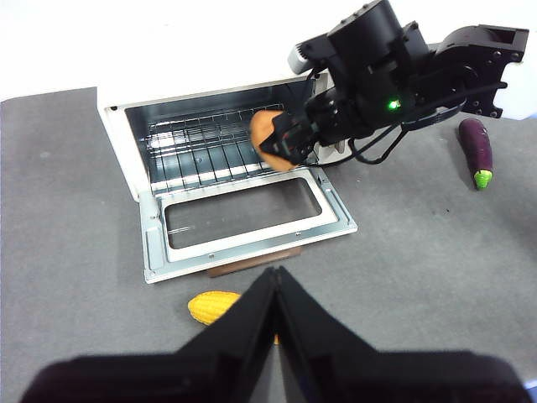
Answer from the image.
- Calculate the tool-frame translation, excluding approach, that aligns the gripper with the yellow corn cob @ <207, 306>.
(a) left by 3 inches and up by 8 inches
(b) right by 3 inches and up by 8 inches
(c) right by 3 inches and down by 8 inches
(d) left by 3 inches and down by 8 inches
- (d)
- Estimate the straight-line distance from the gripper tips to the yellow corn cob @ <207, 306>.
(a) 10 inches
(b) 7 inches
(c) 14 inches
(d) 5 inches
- (c)
